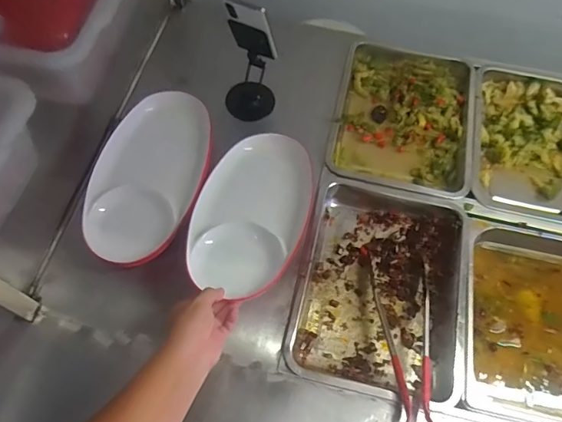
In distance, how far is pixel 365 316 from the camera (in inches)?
27.85

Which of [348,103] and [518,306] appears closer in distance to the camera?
[518,306]

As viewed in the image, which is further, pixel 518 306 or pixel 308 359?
pixel 518 306

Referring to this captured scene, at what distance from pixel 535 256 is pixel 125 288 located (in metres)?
0.710

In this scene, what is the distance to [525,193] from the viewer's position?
86.1 centimetres

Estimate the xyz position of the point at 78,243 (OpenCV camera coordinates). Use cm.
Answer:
(-32.9, 5.4, 68.7)

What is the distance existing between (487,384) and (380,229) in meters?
0.300

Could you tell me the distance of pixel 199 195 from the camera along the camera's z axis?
69.4 cm

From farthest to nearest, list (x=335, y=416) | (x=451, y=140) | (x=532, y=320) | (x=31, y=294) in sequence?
(x=451, y=140) > (x=532, y=320) > (x=31, y=294) > (x=335, y=416)

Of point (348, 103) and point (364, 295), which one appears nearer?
point (364, 295)

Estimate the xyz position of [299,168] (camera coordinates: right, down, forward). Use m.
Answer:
(0.031, -0.069, 0.727)

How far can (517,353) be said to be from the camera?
68.6 centimetres

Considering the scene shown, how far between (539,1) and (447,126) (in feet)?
6.776

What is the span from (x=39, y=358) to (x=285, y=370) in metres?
0.367

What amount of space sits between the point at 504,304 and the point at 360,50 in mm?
585

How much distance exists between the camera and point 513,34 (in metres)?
2.527

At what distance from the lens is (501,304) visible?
0.734m

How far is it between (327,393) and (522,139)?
2.055 ft

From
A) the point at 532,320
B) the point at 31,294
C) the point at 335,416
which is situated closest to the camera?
the point at 335,416

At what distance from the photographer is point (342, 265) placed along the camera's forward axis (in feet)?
2.440

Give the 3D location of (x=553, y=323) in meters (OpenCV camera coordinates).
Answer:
(0.453, 0.189, 0.722)

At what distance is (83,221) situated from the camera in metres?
0.667

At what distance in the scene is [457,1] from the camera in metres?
2.488
